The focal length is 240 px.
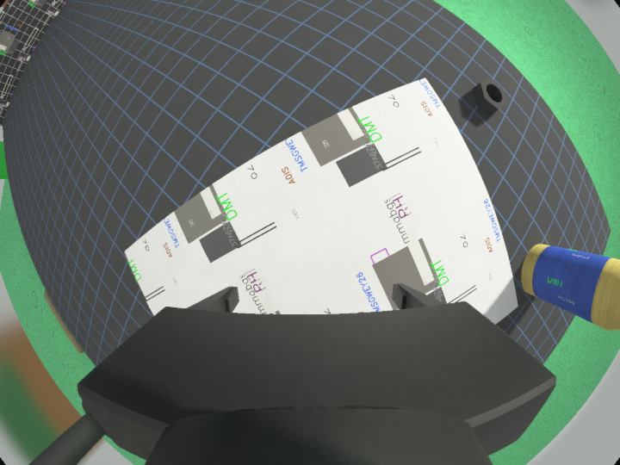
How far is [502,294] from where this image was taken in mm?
150

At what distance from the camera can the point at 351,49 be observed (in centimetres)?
14.4

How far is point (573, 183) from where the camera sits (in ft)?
0.44

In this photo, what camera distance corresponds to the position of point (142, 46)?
156 mm

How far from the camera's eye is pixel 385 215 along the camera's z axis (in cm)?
15.3

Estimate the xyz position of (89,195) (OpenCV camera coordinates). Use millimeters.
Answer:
(-233, -39, 174)

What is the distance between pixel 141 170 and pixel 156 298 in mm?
112

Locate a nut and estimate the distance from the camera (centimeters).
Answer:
(492,92), 13.2 centimeters

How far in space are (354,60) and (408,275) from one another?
164 mm

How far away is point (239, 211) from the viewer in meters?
0.16

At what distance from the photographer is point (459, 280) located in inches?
6.00

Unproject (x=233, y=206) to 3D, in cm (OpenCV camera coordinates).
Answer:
(-5.4, -1.8, 16.1)

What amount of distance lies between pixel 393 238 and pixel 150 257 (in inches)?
7.65

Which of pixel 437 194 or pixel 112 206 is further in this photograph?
pixel 112 206

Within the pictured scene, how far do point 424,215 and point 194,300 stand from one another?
0.605ft

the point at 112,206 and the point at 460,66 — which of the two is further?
the point at 112,206

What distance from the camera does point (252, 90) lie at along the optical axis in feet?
0.50
